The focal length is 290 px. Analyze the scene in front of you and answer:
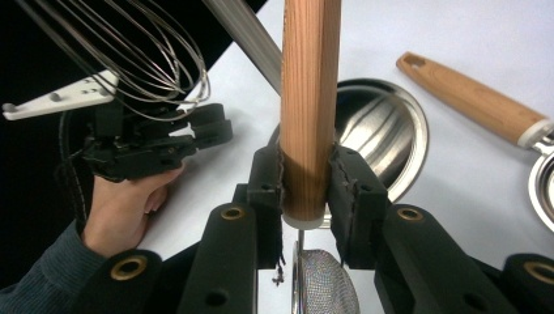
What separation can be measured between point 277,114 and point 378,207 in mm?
250

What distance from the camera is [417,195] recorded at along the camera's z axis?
19.3cm

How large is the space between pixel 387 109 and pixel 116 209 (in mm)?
270

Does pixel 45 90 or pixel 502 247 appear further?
pixel 45 90

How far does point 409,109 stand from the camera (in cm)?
22.4

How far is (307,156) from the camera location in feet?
0.313

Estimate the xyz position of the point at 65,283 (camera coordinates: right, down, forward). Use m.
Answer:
(-0.205, 0.123, 0.275)

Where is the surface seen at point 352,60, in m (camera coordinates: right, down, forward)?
(0.078, -0.099, 0.293)

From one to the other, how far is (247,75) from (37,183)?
3.515ft

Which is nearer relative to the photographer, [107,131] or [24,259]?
[107,131]

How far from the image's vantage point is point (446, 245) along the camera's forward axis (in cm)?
6.0

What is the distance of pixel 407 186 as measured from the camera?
0.649 ft

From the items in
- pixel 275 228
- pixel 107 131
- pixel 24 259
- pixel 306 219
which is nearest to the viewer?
pixel 275 228

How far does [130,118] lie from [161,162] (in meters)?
0.065

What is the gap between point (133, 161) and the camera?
0.256 m

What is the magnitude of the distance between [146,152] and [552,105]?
301 millimetres

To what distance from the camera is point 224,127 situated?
0.960 feet

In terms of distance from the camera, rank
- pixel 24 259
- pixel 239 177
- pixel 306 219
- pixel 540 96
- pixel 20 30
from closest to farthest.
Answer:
1. pixel 306 219
2. pixel 540 96
3. pixel 239 177
4. pixel 20 30
5. pixel 24 259

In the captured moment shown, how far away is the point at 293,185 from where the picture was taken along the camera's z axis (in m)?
0.101

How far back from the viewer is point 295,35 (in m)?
0.087

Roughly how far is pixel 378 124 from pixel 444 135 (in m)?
0.049

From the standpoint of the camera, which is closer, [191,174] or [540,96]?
[540,96]

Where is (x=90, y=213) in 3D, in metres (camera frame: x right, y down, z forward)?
(-0.191, 0.059, 0.291)
